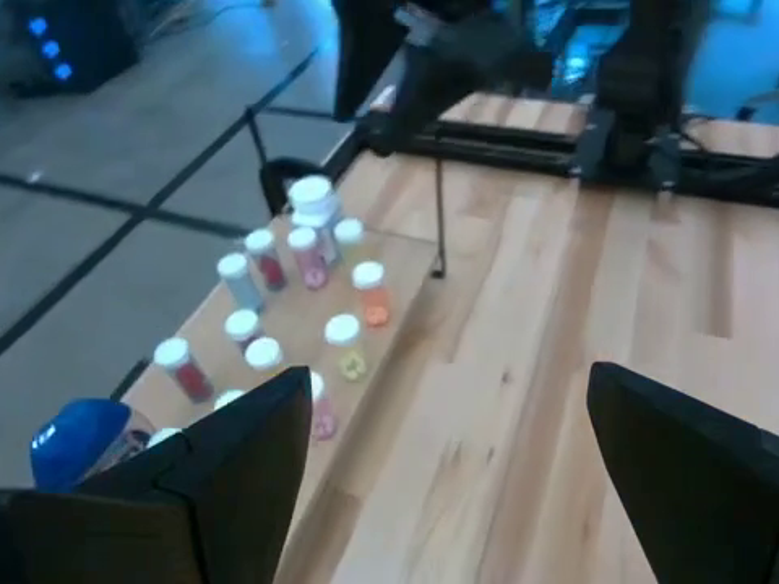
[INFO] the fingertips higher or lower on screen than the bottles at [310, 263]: Lower.
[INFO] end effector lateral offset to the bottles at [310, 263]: 9.9 cm to the left.
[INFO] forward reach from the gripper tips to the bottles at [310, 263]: 39.4 cm.
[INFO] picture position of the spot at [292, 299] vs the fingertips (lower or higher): Higher.
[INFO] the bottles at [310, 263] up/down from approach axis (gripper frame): 8.8 cm down.
